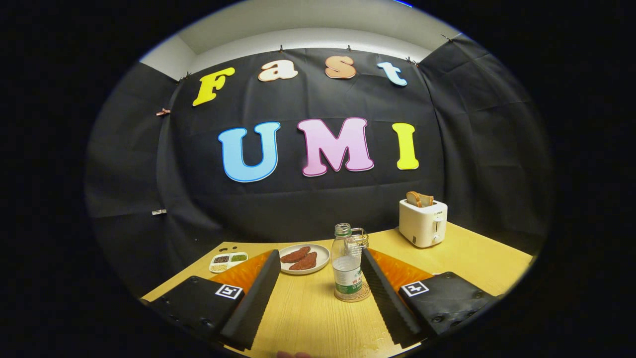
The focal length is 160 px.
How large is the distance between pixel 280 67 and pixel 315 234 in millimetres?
1066

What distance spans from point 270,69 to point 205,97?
17.02 inches

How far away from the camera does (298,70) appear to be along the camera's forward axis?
694mm

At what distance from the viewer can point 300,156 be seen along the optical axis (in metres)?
0.694

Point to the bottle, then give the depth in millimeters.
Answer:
(347, 263), 264 millimeters

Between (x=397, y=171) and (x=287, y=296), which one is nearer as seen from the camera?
(x=287, y=296)

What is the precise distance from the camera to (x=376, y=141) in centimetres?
74.6

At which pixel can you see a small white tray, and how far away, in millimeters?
[228, 261], 455 millimeters

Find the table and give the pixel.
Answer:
(307, 318)

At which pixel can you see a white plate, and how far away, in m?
(320, 251), 0.549 m

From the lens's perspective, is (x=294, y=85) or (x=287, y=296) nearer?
(x=287, y=296)

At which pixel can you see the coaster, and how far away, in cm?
(358, 297), 28.2 cm

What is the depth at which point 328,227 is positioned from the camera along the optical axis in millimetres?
712

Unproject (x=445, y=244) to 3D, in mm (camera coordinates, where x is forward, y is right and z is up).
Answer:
(428, 443, -244)

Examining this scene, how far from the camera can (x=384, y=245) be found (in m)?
0.537

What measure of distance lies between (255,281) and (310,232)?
645mm

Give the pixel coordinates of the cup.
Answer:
[358, 241]

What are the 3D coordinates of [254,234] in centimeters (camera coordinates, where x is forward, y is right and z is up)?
(68.6, -32.2, -26.3)

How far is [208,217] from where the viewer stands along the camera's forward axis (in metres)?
0.674

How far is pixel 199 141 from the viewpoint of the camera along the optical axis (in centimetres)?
63.3

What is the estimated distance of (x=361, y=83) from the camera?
74.1 centimetres

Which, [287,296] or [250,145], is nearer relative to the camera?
[287,296]

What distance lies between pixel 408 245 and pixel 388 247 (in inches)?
3.02
